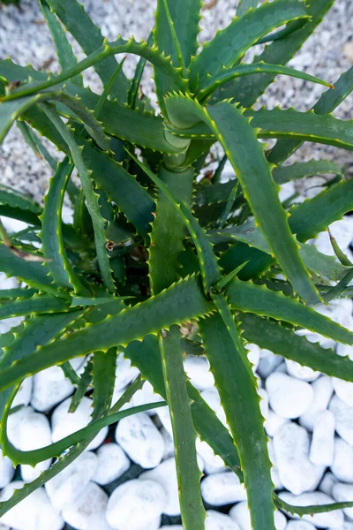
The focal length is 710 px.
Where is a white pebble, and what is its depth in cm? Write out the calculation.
Position in the image: (296, 459)
Edge pixels: (285, 424), (304, 490)
Span in the image = sqrt((304 - 285)^2 + (490 - 424)^2) = 69 px
Actual span: about 6.9 cm
Depth = focal length * actual span / span in the image = 710 * 6.9 / 69 = 71.0 cm
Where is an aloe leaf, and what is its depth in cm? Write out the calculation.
Position in the image: (242, 417)
Edge pixels: (214, 314), (272, 528)
Span in the image = sqrt((272 - 214)^2 + (528 - 314)^2) = 222 px
Actual span: about 15.6 cm
Depth = focal length * actual span / span in the image = 710 * 15.6 / 222 = 49.9 cm
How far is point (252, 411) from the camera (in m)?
0.496
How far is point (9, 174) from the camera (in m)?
0.920
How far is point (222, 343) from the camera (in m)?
0.519
